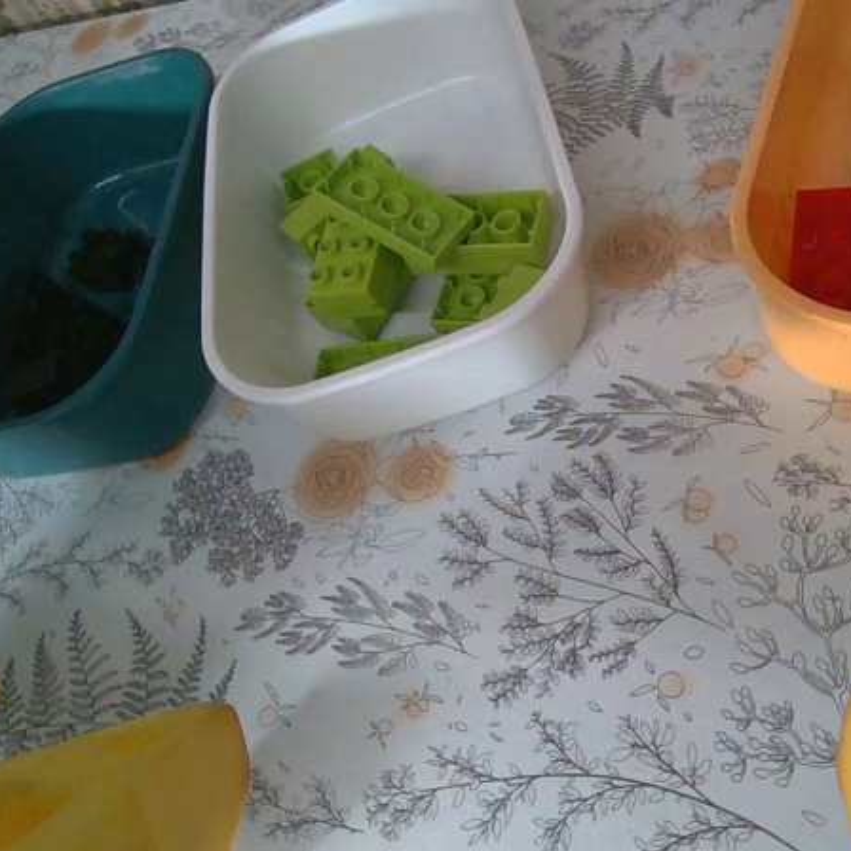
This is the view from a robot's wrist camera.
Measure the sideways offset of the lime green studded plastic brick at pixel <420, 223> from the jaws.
left: 4.8 centimeters
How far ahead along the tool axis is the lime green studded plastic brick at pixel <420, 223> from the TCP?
26.6 centimeters
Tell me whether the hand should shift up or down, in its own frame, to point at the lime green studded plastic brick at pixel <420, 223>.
up
